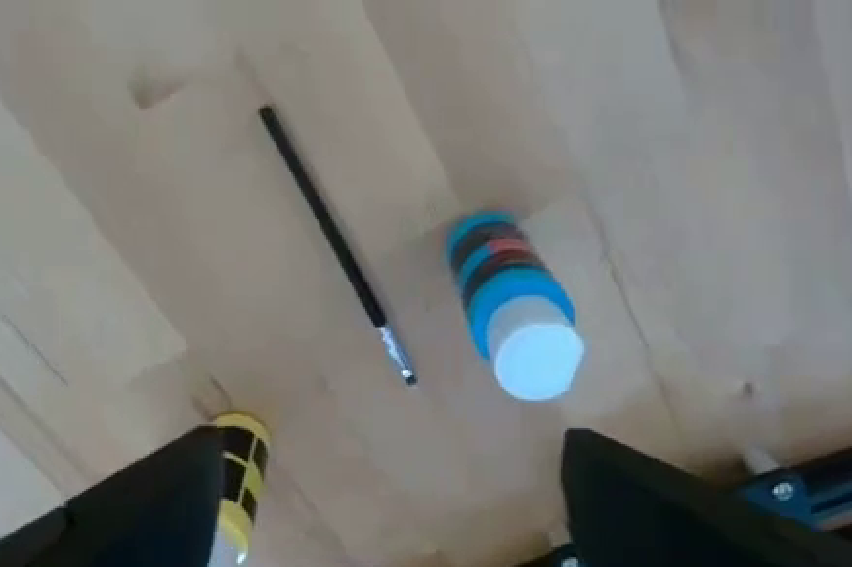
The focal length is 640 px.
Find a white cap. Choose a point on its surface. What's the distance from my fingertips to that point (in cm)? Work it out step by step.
Where the fingertips would meet: at (400, 455), depth ≈ 10.9 cm
White cap: at (534, 343), depth ≈ 18.5 cm
Ahead = object depth − fingertip depth = 18.5 − 10.9 = 7.6 cm
Right of the fingertips ≈ 4.7 cm
Down from the fingertips ≈ -2.0 cm
Straight-line distance = √(ahead² + right² + down²) = √(7.6² + 4.7² + (-2.0)²) = 9.2 cm
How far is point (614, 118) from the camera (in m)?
0.248
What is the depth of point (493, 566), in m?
0.367
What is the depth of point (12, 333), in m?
0.304
